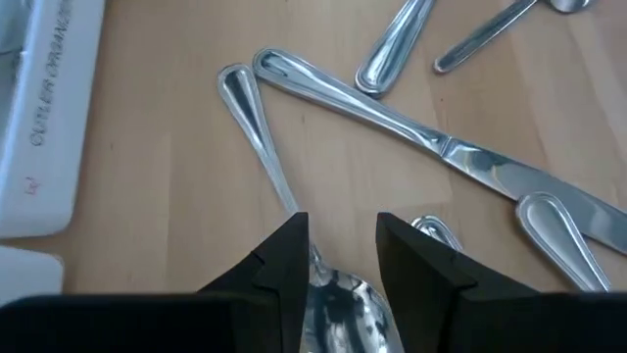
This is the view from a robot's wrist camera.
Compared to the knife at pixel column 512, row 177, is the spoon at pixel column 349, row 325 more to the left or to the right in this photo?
Left.

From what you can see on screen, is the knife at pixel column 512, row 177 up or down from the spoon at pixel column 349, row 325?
Up.

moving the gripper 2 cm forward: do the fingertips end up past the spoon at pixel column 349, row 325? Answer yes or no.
Yes.

